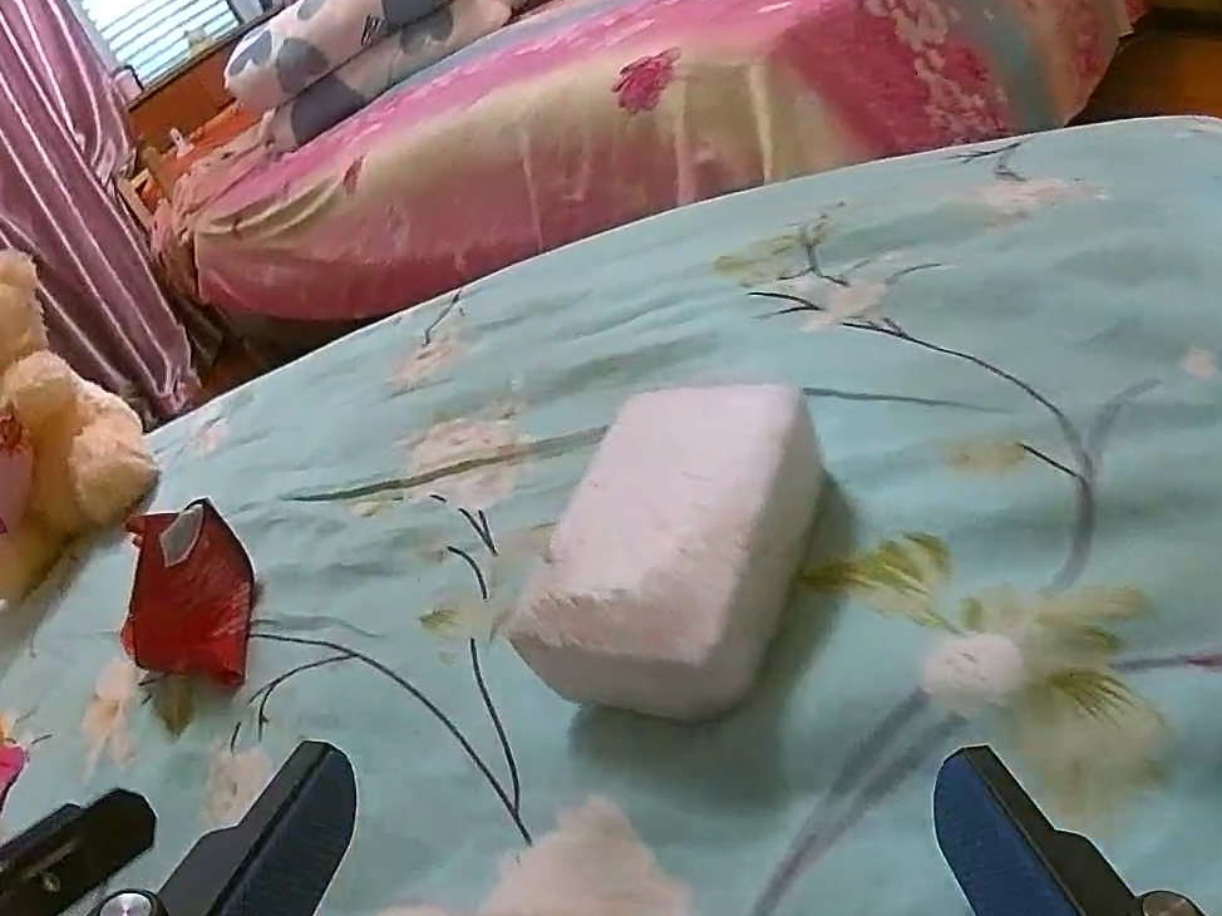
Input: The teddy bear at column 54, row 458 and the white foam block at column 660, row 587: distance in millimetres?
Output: 457 millimetres.
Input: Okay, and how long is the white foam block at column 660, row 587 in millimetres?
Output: 73 millimetres.
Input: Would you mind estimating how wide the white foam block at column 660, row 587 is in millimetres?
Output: 48 millimetres.
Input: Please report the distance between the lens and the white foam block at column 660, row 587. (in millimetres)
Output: 141 millimetres.
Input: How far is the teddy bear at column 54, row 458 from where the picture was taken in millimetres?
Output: 390 millimetres.
